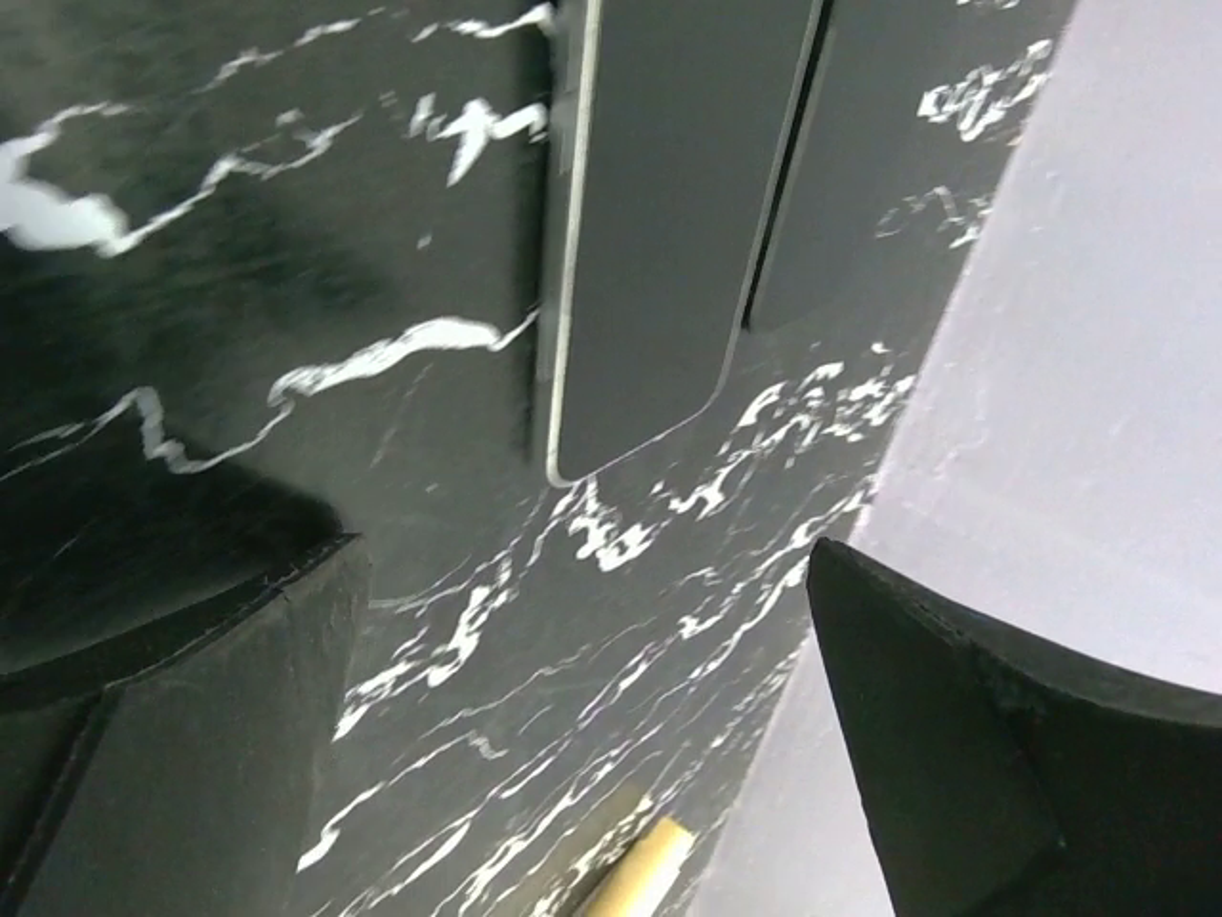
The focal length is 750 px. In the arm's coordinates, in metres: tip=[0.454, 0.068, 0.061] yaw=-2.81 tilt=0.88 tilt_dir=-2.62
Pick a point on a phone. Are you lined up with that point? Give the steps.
Phone: pixel (676, 90)
Where the gripper would land if lowered vertically: (458, 471)
Offset right in the picture ≈ 0.063 m
Offset up in the picture ≈ 0.068 m
Picture right, in the arm's axes = (cos(yaw), sin(yaw)) = (cos(-2.81), sin(-2.81)) = (-0.946, -0.326)
Picture up, in the arm's axes = (-sin(yaw), cos(yaw)) = (0.326, -0.946)
Move = offset right × picture right + offset up × picture up = 0.063 × (-0.946, -0.326) + 0.068 × (0.326, -0.946) = (-0.037, -0.085) m
Target = tip + move = (0.454, 0.068) + (-0.037, -0.085) = (0.417, -0.017) m
Distance to move = √((-0.037)² + (-0.085)²) = 0.093 m
Lined up (within 0.02 m)? 0.093 ≥ 0.02, so no
